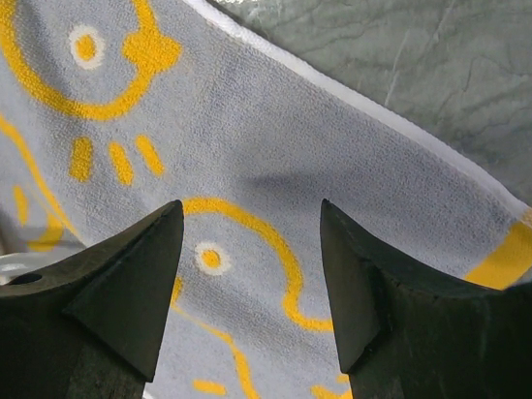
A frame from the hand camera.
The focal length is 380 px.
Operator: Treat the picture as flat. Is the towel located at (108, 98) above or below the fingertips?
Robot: above
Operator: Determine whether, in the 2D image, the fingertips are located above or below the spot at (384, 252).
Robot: above
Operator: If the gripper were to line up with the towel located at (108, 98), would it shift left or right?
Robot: left
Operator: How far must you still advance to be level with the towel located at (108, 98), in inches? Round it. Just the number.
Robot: 2
